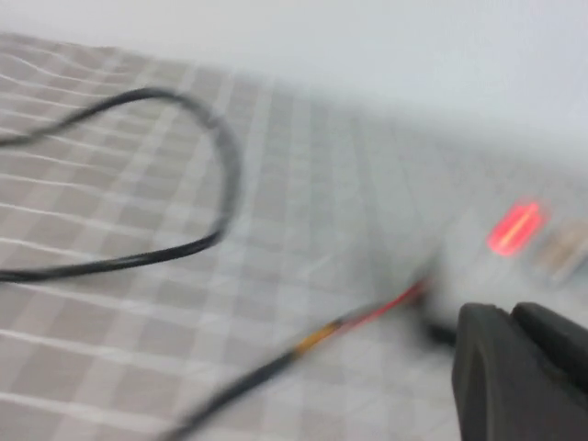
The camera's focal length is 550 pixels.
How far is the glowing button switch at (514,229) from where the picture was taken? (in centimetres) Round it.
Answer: 36 centimetres
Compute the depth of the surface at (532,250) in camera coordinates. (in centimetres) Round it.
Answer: 36 centimetres
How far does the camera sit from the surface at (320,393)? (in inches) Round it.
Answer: 13 inches
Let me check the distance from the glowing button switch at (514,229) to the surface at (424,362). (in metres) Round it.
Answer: 0.10 metres
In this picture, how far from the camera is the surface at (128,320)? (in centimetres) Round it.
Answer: 33 centimetres
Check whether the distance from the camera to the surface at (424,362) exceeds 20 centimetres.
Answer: yep
